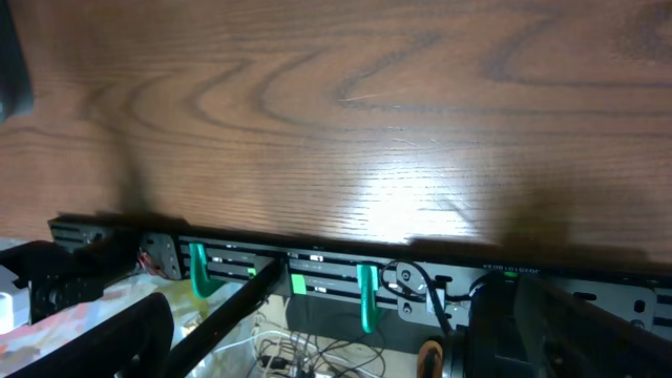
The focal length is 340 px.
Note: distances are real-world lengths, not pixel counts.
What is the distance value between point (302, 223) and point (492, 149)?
0.706ft

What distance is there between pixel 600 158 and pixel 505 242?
10.2 centimetres

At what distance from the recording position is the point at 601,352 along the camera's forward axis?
0.212ft

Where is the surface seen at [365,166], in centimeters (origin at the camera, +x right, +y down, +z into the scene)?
(3.4, -2.1, 34.7)

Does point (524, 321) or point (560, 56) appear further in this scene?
point (560, 56)

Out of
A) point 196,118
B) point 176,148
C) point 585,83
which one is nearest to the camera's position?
point 585,83

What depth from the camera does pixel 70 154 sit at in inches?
21.16

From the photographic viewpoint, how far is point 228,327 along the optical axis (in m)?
0.306

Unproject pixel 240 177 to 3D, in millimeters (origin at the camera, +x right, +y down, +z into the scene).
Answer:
(-112, -11, 415)

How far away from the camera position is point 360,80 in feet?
1.066

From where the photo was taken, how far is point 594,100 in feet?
0.849

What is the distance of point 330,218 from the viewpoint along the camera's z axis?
382 millimetres

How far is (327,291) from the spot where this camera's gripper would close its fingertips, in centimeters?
30.8

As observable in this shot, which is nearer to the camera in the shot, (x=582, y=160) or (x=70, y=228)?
(x=582, y=160)

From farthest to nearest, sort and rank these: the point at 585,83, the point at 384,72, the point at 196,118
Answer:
the point at 196,118 > the point at 384,72 > the point at 585,83

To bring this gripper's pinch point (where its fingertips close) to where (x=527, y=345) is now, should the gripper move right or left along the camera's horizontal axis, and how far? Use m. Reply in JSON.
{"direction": "right", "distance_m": 0.052}

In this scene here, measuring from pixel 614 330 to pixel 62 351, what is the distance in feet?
0.340

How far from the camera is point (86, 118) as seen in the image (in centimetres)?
49.7

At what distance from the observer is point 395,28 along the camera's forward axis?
0.984 feet

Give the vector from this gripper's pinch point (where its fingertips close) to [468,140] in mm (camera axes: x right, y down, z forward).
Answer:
(121, -77, 207)

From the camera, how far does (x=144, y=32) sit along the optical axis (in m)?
0.410

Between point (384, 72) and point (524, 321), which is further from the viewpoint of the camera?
point (384, 72)

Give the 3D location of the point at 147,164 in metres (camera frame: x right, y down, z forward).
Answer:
(-0.258, -0.032, 0.472)

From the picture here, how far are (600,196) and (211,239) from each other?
0.414 meters

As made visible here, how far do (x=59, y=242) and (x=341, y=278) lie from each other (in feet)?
1.712

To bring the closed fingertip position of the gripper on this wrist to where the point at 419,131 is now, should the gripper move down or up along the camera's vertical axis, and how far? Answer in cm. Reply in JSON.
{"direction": "up", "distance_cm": 8.7}

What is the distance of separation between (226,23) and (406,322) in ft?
1.243
